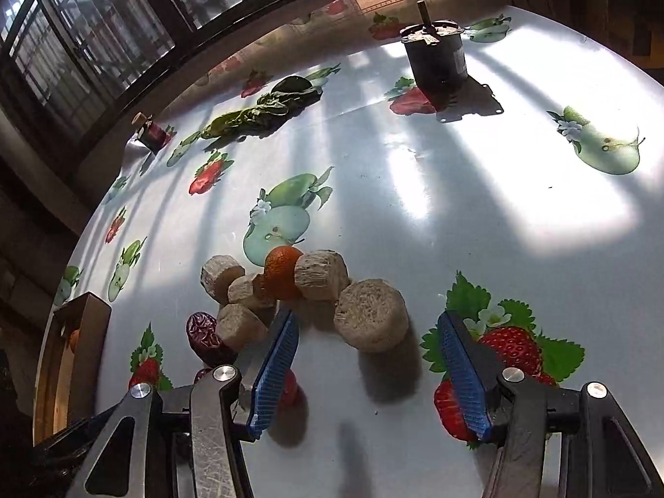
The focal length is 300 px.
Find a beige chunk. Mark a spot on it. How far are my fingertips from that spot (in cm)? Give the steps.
Where the fingertips would meet: pixel (368, 318), depth ≈ 12.9 cm
Beige chunk: pixel (371, 321), depth ≈ 12.7 cm
Forward = object depth - fingertip depth = 12.7 - 12.9 = -0.2 cm
Right of the fingertips ≈ 0.1 cm
Down from the fingertips ≈ 0.0 cm
Distance = √(forward² + right² + down²) = √((-0.2)² + 0.1² + 0.0²) = 0.2 cm
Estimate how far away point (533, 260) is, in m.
0.144
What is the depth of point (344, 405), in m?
0.135
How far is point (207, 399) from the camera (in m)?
0.063
